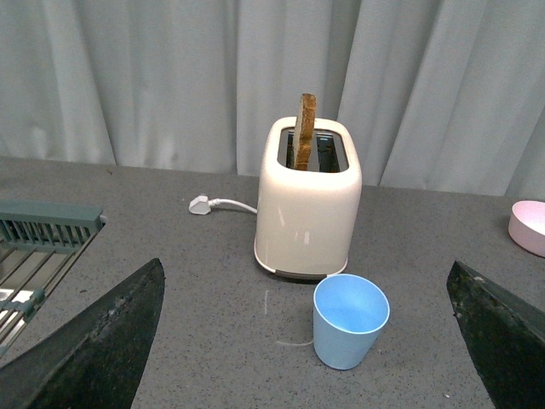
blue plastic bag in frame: NO.
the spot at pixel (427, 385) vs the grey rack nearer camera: The spot at pixel (427, 385).
